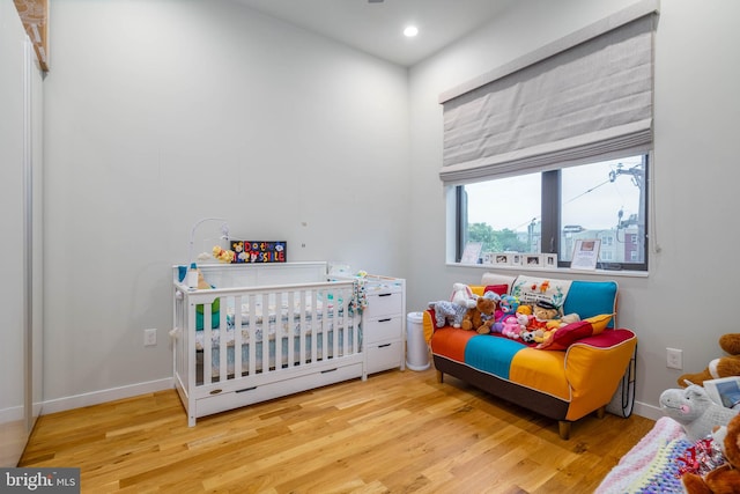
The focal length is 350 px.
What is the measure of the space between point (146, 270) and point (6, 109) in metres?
1.21

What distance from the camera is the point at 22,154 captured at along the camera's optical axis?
1688 millimetres

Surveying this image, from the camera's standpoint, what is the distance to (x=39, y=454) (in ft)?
5.62

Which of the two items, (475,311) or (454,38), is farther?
(454,38)

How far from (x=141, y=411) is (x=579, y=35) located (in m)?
3.71

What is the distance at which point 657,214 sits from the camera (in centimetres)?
208

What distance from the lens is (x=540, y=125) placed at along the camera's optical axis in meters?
2.60

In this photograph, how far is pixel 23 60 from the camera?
5.52ft

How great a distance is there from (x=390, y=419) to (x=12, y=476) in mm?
1666

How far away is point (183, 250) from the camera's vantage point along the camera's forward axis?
2.53m

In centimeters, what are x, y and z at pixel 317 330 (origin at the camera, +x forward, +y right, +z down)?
(247, -37, 59)

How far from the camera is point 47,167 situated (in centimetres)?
211

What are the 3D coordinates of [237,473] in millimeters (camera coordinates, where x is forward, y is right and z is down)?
(1577, -594, 1017)

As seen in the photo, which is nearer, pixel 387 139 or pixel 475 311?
pixel 475 311

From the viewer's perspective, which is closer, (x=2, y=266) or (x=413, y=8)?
(x=2, y=266)

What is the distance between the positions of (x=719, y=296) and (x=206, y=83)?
3490 millimetres

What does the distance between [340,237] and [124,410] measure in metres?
2.01

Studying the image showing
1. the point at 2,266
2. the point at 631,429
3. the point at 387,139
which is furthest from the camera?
the point at 387,139

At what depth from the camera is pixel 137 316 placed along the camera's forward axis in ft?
7.86

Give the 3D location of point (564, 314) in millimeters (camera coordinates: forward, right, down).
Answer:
(2295, 1272, 438)

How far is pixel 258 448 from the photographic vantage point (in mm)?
1772

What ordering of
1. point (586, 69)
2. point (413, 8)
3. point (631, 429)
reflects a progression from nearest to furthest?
point (631, 429), point (586, 69), point (413, 8)

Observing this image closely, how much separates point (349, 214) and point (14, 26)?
2.39 meters
